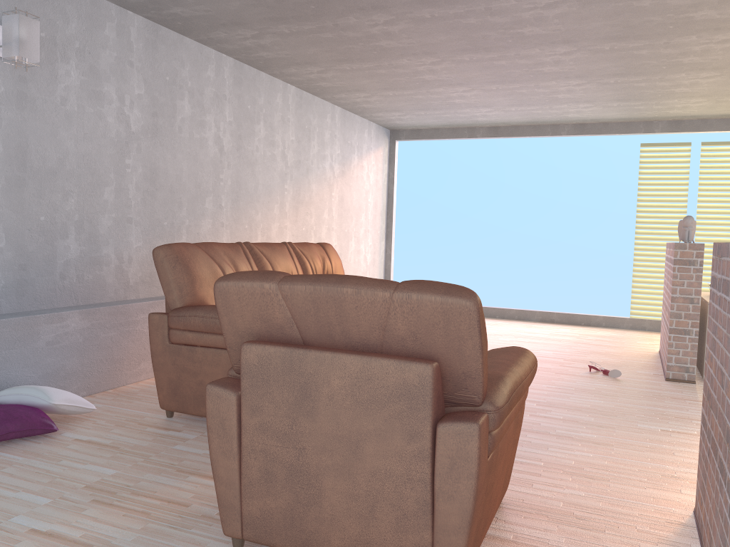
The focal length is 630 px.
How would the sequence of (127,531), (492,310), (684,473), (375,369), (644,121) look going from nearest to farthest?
1. (375,369)
2. (127,531)
3. (684,473)
4. (644,121)
5. (492,310)

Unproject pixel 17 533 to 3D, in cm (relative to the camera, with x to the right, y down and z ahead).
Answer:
(-117, 87, 213)

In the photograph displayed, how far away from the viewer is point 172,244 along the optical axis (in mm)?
3418

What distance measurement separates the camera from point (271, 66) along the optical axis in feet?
18.1

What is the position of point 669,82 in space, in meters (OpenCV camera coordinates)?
(2.69, -1.69, 5.58)

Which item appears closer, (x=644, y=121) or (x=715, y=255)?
(x=715, y=255)

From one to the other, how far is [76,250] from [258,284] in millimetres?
2505

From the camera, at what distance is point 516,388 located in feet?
6.53

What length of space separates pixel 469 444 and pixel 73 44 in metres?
3.47

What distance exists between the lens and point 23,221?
357 cm

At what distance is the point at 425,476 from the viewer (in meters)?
1.74

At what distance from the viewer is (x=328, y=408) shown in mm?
1832

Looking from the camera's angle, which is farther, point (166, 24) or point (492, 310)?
point (492, 310)

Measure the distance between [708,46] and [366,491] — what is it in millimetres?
4314

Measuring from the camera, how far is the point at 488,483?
186 centimetres

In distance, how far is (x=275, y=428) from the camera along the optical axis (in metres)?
1.91

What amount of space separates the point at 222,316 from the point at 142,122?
2.87 m

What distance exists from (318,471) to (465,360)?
0.56 metres

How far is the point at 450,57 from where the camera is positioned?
5.04 metres

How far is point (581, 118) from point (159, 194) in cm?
505

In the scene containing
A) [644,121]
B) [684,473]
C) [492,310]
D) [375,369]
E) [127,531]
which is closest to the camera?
[375,369]

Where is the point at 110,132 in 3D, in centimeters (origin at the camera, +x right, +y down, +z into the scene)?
(-166, -92, 412)

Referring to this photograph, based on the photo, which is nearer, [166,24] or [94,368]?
[94,368]
